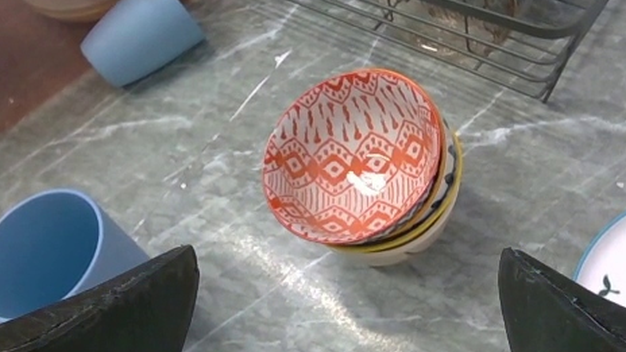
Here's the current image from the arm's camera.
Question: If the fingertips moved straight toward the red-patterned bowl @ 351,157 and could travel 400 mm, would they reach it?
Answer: Yep.

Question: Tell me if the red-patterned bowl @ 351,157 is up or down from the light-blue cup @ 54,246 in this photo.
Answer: Up.

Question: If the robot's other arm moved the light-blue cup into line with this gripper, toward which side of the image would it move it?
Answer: Right.

